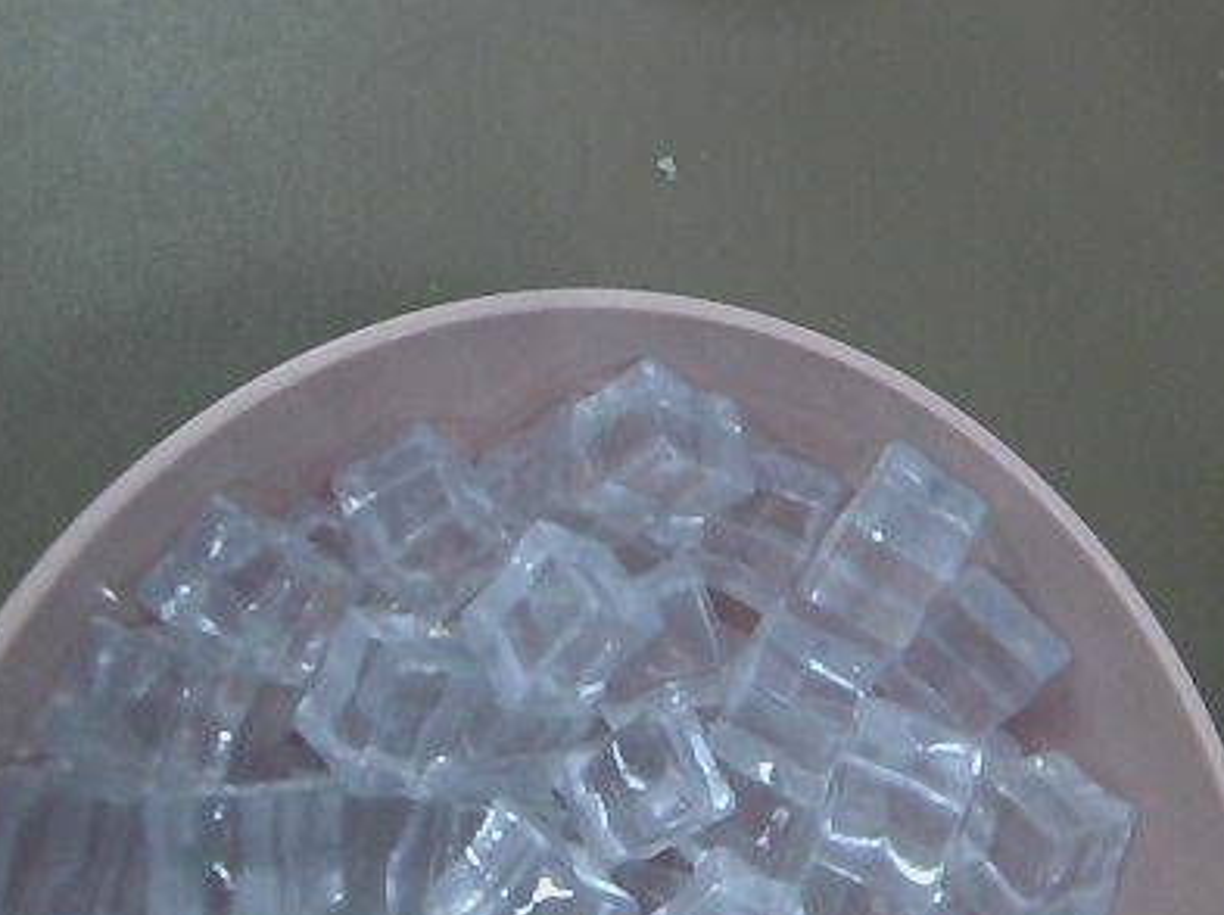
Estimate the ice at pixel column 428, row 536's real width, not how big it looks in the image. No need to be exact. Around 1 in
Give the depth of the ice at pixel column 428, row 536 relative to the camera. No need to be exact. Around 9 in
